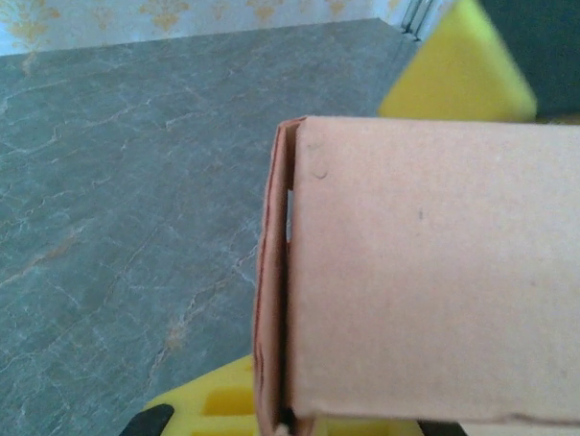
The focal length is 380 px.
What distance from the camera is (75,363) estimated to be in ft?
0.678

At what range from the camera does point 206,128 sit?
36.3cm

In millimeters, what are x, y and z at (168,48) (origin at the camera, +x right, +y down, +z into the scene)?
(-144, -200, 443)

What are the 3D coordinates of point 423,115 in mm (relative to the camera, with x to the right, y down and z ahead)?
(36, -28, 103)

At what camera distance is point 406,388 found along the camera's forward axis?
0.145 feet

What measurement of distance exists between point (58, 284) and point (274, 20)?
46.4 cm

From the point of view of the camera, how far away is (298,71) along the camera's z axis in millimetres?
476

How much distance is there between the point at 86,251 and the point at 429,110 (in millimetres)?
236

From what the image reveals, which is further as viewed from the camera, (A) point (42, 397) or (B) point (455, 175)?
(A) point (42, 397)

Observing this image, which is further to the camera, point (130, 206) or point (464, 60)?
point (130, 206)

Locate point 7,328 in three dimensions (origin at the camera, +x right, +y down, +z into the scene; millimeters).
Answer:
(-160, 63, 210)

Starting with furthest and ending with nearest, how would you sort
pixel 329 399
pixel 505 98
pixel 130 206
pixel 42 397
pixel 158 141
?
pixel 158 141 > pixel 130 206 > pixel 42 397 > pixel 505 98 > pixel 329 399

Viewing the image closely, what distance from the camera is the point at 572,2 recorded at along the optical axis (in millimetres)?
85

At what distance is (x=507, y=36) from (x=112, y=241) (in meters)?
0.253

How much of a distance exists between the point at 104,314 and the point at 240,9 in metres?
0.429

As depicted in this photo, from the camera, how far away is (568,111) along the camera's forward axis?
8.4 centimetres

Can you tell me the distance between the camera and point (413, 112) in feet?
0.344

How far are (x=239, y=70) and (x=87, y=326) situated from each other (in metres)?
0.333

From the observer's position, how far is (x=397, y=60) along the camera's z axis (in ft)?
1.859

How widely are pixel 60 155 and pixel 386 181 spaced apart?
32.3 centimetres

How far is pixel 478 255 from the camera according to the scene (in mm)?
47

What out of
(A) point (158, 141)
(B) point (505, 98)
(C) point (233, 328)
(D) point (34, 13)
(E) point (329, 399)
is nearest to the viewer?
(E) point (329, 399)

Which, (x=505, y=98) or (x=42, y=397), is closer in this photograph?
(x=505, y=98)
